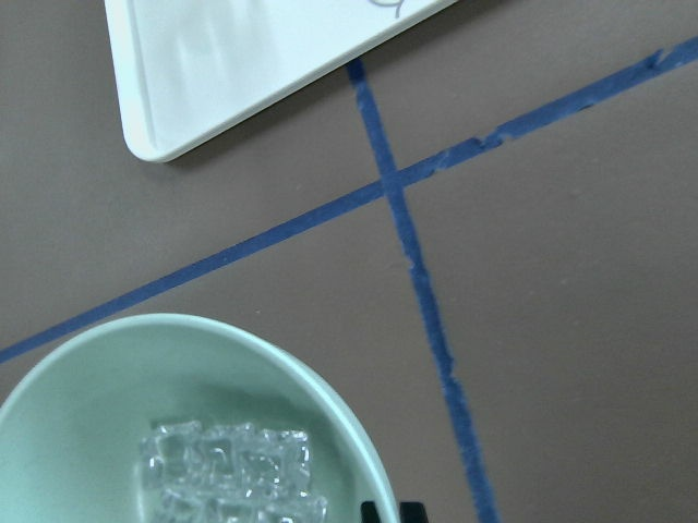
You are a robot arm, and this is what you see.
What's the distance from my viewpoint to the spot at pixel <466, 190>? I need it in metres. -> Estimated at 0.253 m.
For this image, determine the depth of the spot at pixel <507, 110>. I need it in metres. -> About 0.250 m from the camera.
Tell me the distance between the spot at pixel <507, 110> and the spot at pixel <466, 190>. I need it in metres. -> Best guess: 0.044 m.
